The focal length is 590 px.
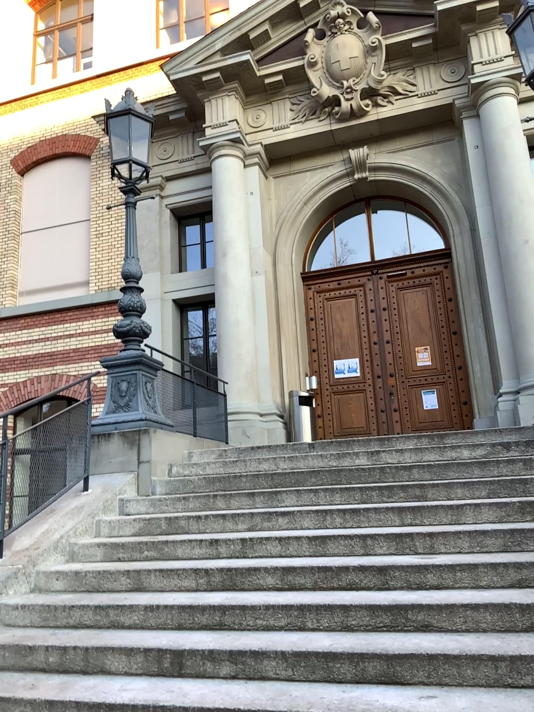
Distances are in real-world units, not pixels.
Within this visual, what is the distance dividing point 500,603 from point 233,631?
1299 mm

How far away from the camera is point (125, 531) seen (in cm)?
430

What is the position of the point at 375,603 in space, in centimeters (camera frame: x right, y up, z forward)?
(55, -129, 299)

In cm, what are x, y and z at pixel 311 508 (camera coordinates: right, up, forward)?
(33, -115, 422)

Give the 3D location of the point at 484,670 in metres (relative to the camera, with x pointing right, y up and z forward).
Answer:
(0.90, -1.33, 2.44)

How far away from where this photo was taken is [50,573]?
12.6 feet

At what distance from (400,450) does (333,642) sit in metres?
2.45

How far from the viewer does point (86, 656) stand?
9.63 ft

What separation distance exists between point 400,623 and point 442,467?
6.03ft

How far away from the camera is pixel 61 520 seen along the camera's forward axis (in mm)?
4320

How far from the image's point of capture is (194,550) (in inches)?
152

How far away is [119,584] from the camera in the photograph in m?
3.60

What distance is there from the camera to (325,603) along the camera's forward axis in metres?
3.06

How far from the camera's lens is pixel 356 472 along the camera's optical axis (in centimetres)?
468

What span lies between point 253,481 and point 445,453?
1.56 metres

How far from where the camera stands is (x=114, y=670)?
2.82 metres
